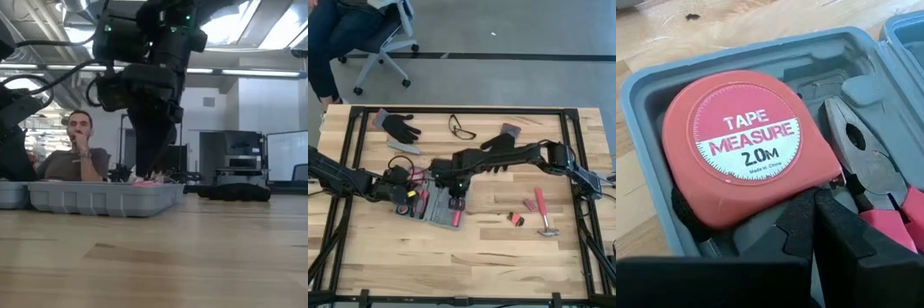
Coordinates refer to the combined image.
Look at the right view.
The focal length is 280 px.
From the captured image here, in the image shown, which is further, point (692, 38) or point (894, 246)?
point (692, 38)

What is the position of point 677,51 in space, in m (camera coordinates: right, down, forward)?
(-0.047, -0.052, 0.142)

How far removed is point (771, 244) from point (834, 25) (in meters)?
0.151

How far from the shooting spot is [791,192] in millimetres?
113

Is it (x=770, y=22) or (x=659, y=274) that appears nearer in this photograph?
(x=659, y=274)

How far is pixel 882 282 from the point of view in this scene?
4.4 cm

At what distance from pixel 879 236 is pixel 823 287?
0.099 ft

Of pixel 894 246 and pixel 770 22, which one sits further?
pixel 770 22

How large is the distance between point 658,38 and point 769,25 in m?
0.061

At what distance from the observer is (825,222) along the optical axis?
78 millimetres

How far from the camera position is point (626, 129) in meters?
0.123

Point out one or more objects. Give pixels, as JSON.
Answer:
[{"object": "red tape measure", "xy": [746, 146]}]

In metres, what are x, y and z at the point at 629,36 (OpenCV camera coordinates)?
(-0.070, -0.059, 0.140)

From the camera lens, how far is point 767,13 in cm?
16.2

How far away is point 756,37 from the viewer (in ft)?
0.509

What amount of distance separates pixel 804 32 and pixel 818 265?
0.430ft

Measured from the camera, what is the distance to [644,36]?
0.464 ft

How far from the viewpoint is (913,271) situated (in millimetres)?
35
